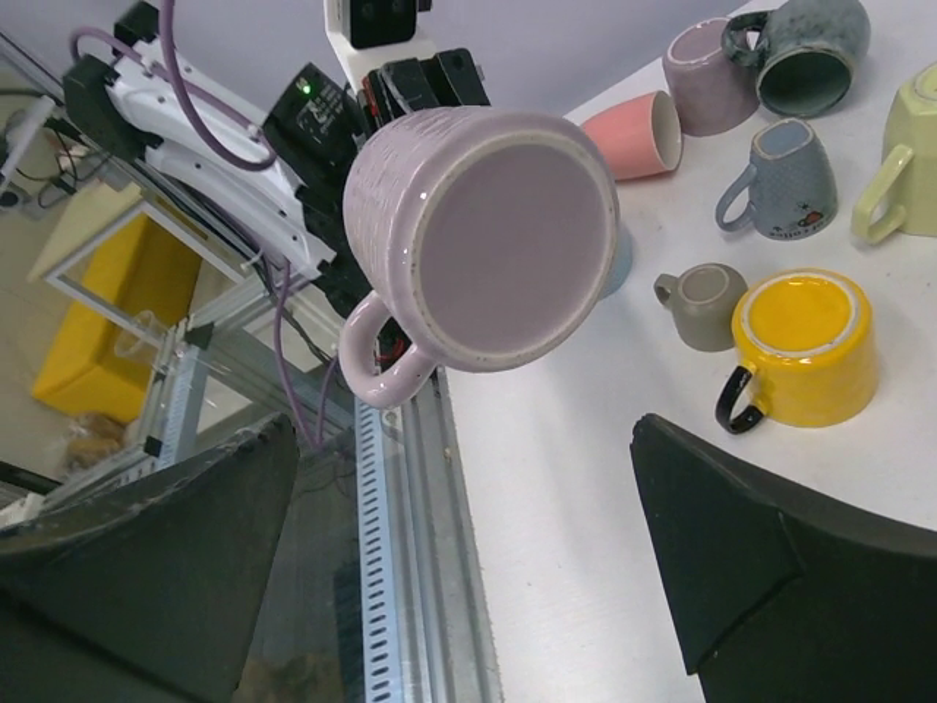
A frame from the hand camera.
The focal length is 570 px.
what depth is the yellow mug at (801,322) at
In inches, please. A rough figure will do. 15 inches
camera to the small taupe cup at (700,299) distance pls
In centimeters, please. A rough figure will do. 46 centimeters
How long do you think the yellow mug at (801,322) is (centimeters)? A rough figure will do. 11 centimeters
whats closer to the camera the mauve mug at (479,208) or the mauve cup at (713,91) the mauve mug
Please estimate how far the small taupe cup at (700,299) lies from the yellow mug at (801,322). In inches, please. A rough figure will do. 4 inches
